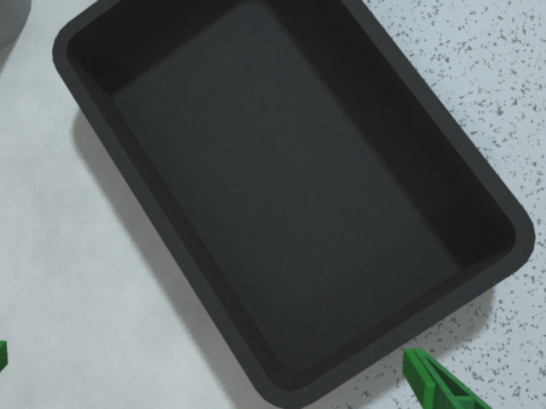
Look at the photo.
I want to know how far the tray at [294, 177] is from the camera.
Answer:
293 mm
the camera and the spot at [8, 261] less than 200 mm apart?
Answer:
no
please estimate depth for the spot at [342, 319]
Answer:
282 mm
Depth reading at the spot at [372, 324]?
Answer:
280 mm
